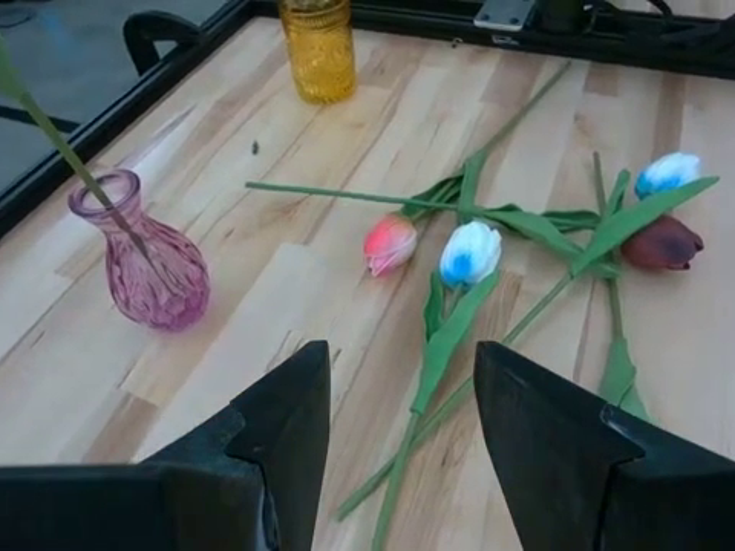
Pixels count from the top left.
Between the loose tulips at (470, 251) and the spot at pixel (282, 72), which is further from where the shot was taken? spot at pixel (282, 72)
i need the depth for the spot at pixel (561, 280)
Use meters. 0.340
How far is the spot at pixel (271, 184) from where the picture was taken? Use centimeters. 41.8
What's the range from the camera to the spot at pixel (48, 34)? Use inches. 101.2
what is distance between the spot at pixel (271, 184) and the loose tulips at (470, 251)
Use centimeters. 18.7
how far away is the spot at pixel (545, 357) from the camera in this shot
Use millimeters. 306
